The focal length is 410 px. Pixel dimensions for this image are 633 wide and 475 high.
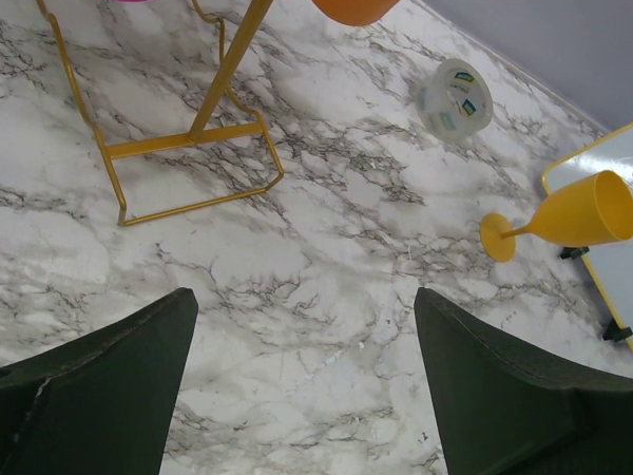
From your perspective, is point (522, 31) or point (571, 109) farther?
point (571, 109)

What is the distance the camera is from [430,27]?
64.8 centimetres

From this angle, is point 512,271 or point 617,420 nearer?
point 617,420

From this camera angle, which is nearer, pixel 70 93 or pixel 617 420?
pixel 617 420

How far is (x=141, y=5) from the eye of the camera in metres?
0.434

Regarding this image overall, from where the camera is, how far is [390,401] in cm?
46.1

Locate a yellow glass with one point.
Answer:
[575,213]

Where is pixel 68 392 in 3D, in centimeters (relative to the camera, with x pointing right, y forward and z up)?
(-4.5, 7.4, -2.8)

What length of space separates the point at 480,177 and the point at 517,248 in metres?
0.122

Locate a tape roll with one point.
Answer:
[455, 97]

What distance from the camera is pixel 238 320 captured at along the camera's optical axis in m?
0.404

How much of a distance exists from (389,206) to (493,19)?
0.404 m

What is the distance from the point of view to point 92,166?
377 mm

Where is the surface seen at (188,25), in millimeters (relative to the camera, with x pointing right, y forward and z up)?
(-140, 453, 230)

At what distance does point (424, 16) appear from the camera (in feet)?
2.122

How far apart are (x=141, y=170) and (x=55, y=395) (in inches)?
14.10

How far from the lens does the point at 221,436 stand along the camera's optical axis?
0.372 m

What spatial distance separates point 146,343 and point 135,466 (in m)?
0.029

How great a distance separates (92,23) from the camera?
40.6cm
